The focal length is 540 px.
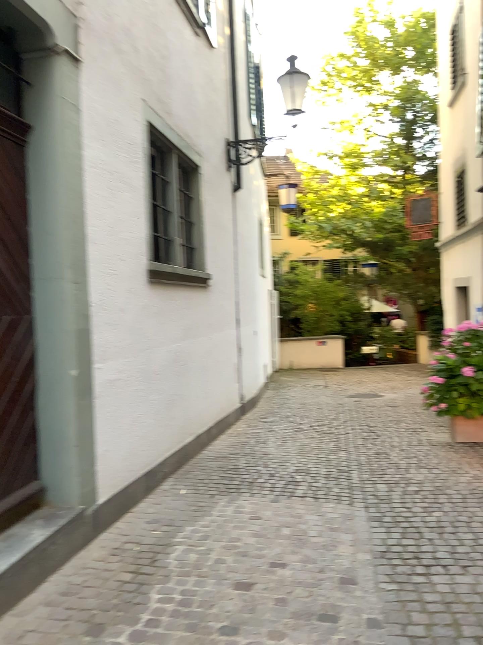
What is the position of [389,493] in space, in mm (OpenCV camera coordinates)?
(1141, 1359, 4105)

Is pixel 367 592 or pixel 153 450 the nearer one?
pixel 367 592

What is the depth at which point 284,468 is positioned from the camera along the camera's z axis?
15.9 feet

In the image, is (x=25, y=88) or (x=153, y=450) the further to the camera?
(x=153, y=450)

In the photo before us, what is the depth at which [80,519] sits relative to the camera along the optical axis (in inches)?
127

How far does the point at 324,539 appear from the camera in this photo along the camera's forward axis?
10.7ft

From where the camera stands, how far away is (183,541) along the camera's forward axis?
322 cm

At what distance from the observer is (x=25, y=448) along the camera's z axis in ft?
10.2

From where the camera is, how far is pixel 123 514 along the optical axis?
366cm

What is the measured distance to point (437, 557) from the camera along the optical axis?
2994 millimetres

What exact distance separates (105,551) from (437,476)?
111 inches

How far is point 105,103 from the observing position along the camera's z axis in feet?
12.5

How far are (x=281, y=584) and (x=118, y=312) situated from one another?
7.06 feet

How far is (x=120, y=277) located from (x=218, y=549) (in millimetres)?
2015

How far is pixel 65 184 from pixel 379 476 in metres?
3.38

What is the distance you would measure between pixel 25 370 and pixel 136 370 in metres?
1.18

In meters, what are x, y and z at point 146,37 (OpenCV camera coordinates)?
(-0.83, -2.43, 4.72)

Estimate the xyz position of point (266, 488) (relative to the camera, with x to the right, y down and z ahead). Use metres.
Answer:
(0.21, 1.37, 4.27)

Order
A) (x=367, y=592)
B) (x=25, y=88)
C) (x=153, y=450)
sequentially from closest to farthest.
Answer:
(x=367, y=592) < (x=25, y=88) < (x=153, y=450)

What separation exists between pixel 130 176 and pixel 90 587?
2.91m

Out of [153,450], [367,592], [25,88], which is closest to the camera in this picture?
[367,592]

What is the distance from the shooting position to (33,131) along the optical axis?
3111 millimetres
